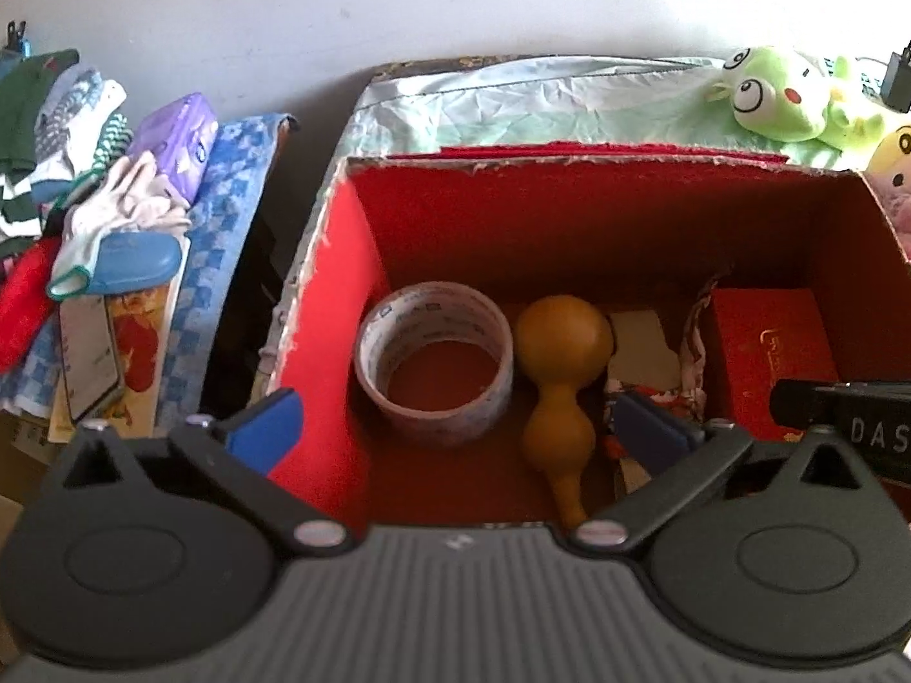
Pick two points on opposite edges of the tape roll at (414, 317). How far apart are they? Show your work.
Actual span ≈ 8.9 cm
Edge pixels: (433, 282), (433, 444)
Apparent span = 444 − 282 = 162 px
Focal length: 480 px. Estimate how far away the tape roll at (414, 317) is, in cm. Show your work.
Distance = focal length × actual span / apparent span = 480 × 8.9 / 162 = 26.4 cm
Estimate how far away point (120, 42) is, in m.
0.507
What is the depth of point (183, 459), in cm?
7.6
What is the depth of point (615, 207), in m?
0.242
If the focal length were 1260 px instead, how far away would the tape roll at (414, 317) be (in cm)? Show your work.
Distance = focal length × actual span / apparent span = 1260 × 8.9 / 162 = 69.2 cm
